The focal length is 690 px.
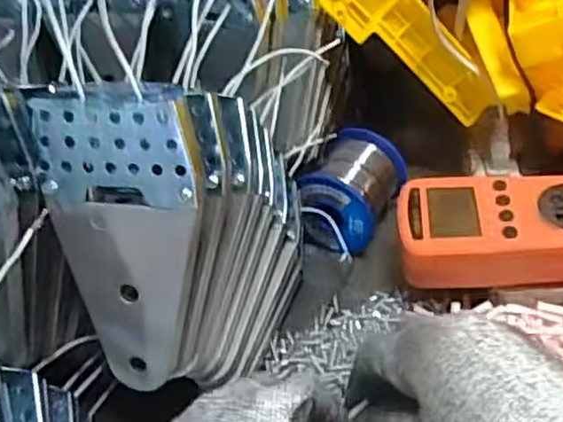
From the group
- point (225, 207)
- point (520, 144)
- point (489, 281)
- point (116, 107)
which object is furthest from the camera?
point (520, 144)

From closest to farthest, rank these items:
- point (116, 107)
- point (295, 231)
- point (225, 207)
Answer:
point (116, 107) < point (225, 207) < point (295, 231)

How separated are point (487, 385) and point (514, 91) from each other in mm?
223

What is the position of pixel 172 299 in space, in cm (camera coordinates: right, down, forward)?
(-4.7, 3.8, 29.9)

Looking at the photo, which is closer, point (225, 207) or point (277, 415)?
point (277, 415)

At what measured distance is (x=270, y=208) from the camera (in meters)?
0.383

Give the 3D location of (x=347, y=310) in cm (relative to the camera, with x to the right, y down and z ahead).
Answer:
(4.2, 6.3, 42.9)

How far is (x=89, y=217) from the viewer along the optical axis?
11.51 inches

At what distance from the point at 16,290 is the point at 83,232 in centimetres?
4.1

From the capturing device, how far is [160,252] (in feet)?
0.951

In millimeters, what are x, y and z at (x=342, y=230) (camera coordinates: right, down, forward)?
(40, 12, 447)

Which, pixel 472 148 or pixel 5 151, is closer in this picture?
pixel 5 151

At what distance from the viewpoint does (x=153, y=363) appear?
1.029 feet

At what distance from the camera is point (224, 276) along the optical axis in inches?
13.41

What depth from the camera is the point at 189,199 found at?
27.9cm

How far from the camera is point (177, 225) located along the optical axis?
0.928 ft

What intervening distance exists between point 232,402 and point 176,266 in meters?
0.060

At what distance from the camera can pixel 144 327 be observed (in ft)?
1.013

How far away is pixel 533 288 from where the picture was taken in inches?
15.58

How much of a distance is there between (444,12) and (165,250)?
0.268m

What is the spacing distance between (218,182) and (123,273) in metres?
0.057

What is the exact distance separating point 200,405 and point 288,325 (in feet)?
0.483

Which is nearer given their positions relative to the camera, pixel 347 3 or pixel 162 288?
pixel 162 288
